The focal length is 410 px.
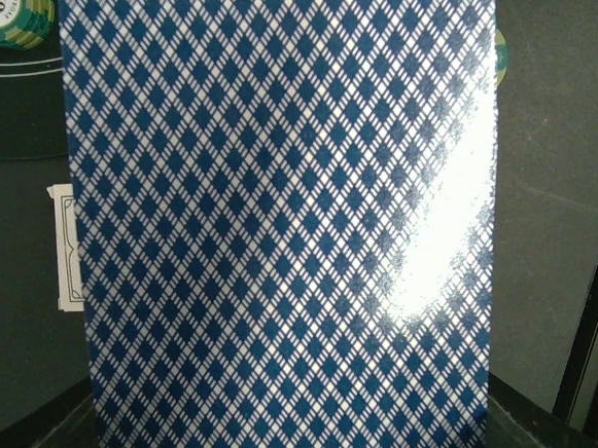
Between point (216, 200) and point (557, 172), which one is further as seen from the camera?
point (557, 172)

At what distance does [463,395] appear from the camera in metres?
0.066

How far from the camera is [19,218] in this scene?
21.8 centimetres

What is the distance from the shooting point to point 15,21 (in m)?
0.197

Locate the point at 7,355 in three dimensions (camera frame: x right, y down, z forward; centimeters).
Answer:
(-16.6, 7.5, 22.3)

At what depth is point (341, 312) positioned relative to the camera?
0.210 feet

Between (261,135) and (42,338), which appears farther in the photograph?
(42,338)

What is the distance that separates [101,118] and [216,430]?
0.174ft

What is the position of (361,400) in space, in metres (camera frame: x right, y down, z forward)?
(0.010, 0.029, 0.065)

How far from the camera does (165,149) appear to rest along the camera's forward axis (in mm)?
61

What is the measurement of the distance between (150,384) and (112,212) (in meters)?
0.029

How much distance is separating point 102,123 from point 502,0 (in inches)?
8.30

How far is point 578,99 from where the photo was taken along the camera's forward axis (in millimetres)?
198

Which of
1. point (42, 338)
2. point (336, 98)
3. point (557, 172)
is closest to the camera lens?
point (336, 98)

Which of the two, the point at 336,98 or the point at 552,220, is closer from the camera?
the point at 336,98

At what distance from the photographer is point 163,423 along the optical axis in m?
0.066

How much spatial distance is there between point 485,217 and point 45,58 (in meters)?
0.238

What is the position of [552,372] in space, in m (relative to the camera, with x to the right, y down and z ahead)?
(0.128, 0.075, 0.206)

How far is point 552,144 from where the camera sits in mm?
200

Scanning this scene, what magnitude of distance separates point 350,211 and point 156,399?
4.4 centimetres

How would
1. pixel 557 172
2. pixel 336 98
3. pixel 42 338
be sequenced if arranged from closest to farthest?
pixel 336 98 → pixel 557 172 → pixel 42 338

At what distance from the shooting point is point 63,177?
0.215 meters

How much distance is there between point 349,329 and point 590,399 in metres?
0.222
